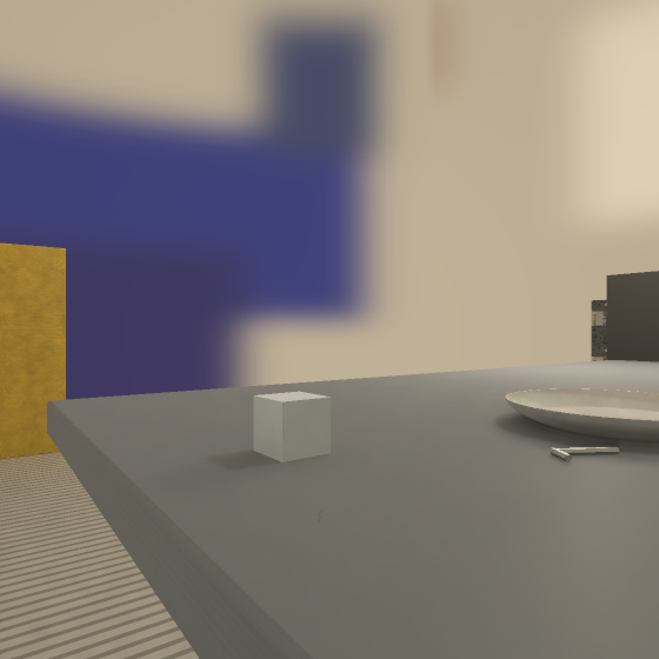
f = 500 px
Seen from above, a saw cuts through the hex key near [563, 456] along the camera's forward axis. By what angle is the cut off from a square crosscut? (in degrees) 5 deg
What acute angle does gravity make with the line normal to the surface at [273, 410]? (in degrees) 90 deg
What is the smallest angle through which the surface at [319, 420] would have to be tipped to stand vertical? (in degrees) 0 deg
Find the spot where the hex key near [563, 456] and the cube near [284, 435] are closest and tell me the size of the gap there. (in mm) 108 mm
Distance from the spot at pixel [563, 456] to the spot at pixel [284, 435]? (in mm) 131 mm
